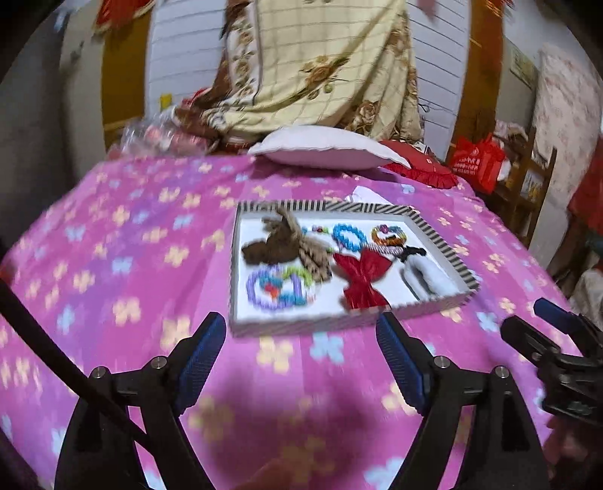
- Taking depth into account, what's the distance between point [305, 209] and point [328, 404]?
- 29.9 centimetres
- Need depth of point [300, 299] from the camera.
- 25.9 centimetres
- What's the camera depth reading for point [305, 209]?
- 38.7 centimetres
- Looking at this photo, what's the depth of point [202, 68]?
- 78.4 centimetres
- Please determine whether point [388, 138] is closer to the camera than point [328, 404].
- No
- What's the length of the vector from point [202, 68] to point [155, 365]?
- 126.5 centimetres
